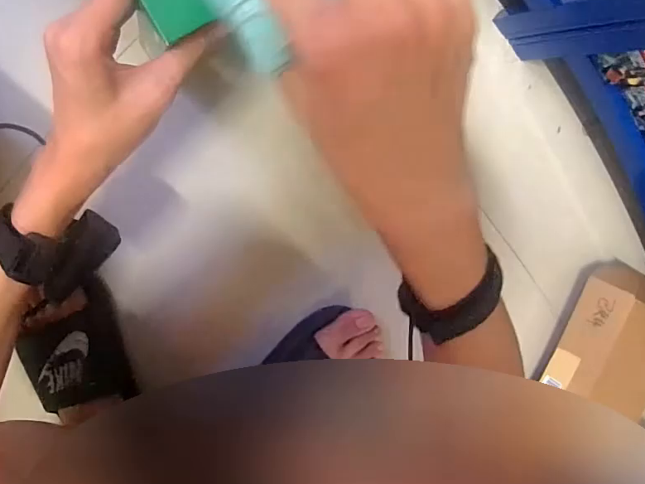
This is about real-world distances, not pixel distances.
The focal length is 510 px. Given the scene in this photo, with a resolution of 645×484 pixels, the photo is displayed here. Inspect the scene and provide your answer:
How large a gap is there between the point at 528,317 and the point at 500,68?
349mm

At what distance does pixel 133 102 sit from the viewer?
267mm

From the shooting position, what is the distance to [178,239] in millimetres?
515

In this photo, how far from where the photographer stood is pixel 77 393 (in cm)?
45.3

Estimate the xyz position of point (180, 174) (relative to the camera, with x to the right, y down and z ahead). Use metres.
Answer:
(-0.147, -0.069, 0.512)

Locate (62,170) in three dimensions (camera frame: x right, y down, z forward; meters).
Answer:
(-0.153, -0.040, 0.272)

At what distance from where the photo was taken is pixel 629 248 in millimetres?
745

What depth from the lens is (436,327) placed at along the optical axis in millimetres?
293

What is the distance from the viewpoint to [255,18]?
0.653 feet

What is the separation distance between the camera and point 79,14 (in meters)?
0.225

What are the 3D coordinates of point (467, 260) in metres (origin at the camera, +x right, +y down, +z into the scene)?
(0.080, 0.011, 0.273)

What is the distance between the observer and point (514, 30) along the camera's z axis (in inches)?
22.38

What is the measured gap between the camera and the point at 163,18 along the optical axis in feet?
0.760

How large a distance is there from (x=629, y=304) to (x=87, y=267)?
68.3cm
